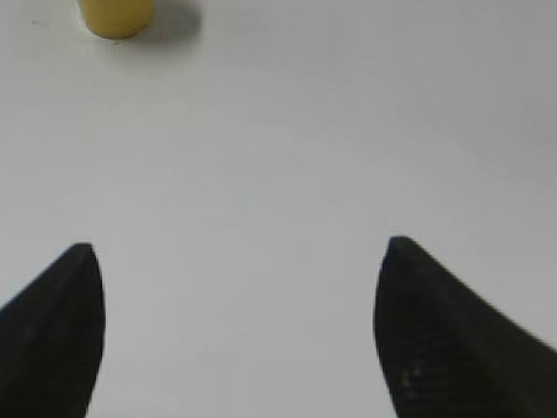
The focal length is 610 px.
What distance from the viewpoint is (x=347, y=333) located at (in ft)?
1.067

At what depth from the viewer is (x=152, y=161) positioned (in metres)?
0.361

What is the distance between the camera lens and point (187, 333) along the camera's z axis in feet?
1.040

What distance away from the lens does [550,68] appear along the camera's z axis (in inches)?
16.57

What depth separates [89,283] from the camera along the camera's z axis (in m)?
0.108

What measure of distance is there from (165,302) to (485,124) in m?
0.229

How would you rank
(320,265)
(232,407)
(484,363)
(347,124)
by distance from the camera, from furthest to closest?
1. (347,124)
2. (320,265)
3. (232,407)
4. (484,363)

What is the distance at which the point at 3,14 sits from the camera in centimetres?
40.1

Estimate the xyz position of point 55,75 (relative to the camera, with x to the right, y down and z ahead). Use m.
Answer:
(-0.143, -0.085, 0.383)

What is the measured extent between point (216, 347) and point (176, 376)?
0.94 inches

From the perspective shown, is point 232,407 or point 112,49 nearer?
point 232,407

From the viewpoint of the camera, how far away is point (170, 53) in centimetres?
39.9

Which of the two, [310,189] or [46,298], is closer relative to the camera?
[46,298]

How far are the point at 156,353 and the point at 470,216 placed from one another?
193mm

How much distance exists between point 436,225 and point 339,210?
5.6 centimetres

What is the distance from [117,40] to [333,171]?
17.0cm

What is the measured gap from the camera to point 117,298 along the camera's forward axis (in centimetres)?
32.2

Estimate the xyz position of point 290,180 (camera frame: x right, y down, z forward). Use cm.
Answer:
(0.7, -1.7, 36.3)

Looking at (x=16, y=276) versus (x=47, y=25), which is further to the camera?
(x=47, y=25)

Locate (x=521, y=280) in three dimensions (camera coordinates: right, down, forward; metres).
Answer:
(0.133, 0.038, 0.348)

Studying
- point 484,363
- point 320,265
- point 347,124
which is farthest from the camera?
point 347,124

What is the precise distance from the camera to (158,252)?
0.335 m

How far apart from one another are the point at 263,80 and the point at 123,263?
0.150 meters
